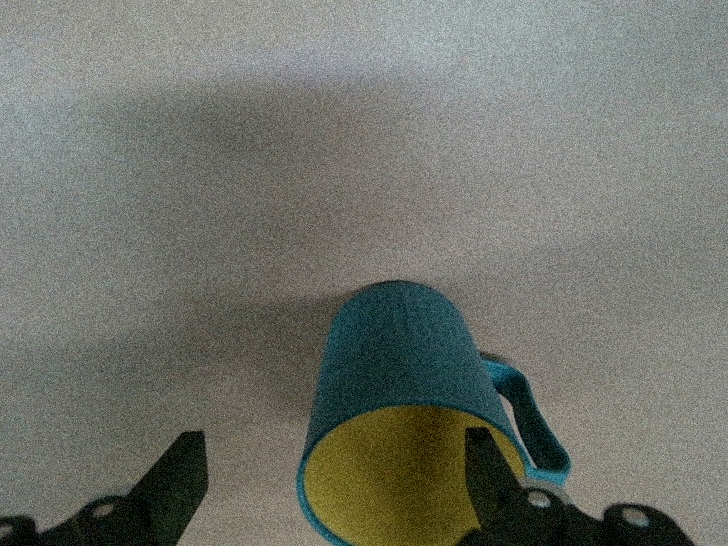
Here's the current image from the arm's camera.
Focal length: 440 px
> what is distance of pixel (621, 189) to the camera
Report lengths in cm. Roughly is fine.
around 20cm
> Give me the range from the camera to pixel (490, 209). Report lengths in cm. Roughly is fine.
around 20cm
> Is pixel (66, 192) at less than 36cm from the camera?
yes
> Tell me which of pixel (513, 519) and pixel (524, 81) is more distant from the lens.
pixel (524, 81)
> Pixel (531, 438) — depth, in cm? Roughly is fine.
around 20cm
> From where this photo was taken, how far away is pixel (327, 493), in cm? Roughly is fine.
around 18cm
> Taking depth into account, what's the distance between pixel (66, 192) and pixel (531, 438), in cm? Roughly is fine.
around 24cm
